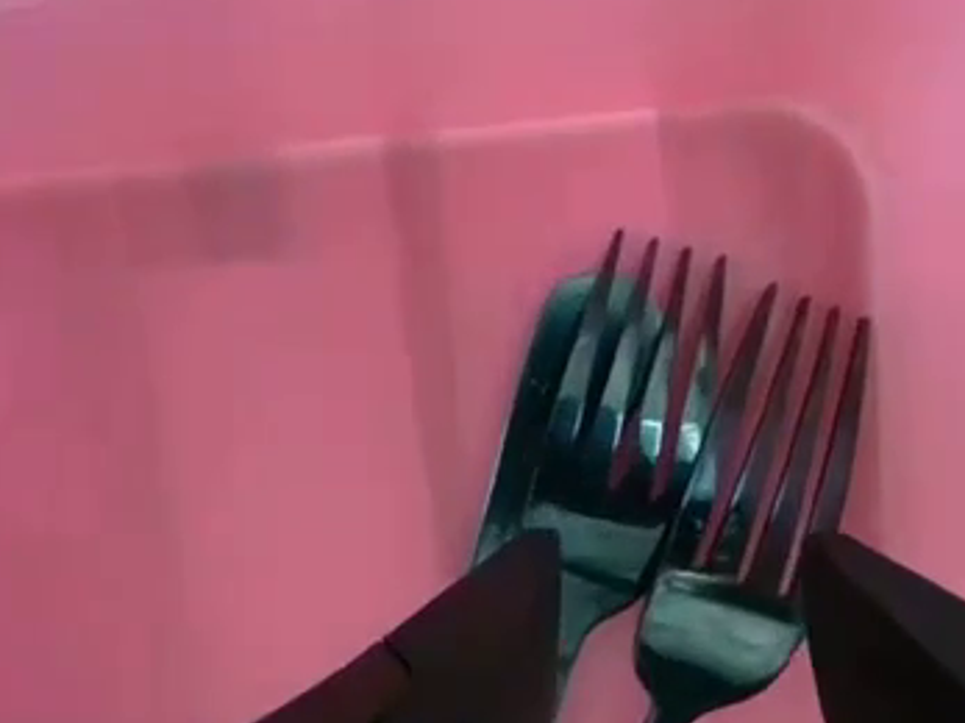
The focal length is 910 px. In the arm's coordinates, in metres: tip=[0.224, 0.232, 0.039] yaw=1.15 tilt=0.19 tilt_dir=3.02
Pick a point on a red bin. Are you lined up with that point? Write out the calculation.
Red bin: pixel (120, 329)
Where the gripper would land: (680, 497)
Gap right in the picture ≈ -0.090 m
Gap up in the picture ≈ 0.025 m
Picture right, in the arm's axes = (cos(yaw), sin(yaw)) = (cos(1.15), sin(1.15)) = (0.408, 0.913)
Picture up, in the arm's axes = (-sin(yaw), cos(yaw)) = (-0.913, 0.408)
Move = gap right · picture right + gap up · picture up = -0.090 · (0.408, 0.913) + 0.025 · (-0.913, 0.408) = (-0.060, -0.072) m
Target = tip + move = (0.224, 0.232) + (-0.060, -0.072) = (0.164, 0.160) m
Distance to move = √((-0.060)² + (-0.072)²) = 0.094 m
Lined up (within 0.02 m)? 0.094 ≥ 0.02, so no
